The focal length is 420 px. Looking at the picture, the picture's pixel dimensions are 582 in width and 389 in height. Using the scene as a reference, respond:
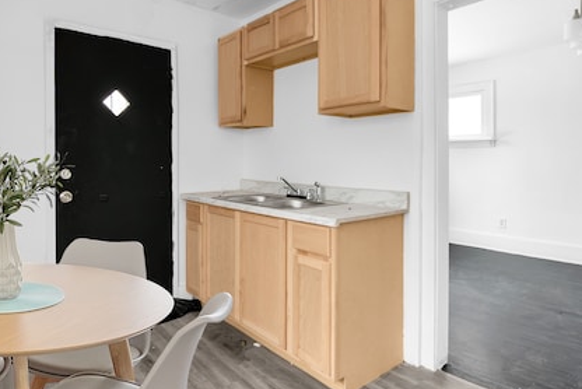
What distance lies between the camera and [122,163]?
3.02 m

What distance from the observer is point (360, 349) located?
235 centimetres

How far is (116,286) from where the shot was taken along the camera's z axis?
1.56 metres

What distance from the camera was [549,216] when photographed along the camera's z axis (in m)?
5.23

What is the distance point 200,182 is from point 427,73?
198 centimetres

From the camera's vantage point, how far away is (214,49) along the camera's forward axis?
3549mm

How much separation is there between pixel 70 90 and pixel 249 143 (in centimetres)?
156

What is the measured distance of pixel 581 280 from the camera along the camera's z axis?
4.35m

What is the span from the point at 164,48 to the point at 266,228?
1732 mm

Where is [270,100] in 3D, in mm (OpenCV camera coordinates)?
(-180, -798, 3466)

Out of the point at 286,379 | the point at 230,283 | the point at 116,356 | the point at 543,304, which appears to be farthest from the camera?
the point at 543,304

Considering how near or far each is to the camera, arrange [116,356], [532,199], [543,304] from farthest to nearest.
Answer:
1. [532,199]
2. [543,304]
3. [116,356]

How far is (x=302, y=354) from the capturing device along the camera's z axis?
2.40m

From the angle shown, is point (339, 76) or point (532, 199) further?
point (532, 199)

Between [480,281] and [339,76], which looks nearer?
[339,76]

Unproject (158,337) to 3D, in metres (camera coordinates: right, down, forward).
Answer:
(-0.91, 0.97, 2.84)

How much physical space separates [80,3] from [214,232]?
189 centimetres

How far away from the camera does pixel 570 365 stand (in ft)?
8.57

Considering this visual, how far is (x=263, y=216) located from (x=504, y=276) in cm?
301

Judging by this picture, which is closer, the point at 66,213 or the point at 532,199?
the point at 66,213

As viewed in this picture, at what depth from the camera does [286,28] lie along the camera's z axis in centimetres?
280

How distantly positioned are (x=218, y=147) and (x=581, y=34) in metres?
2.96

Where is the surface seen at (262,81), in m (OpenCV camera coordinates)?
(-0.25, -0.93, 3.39)
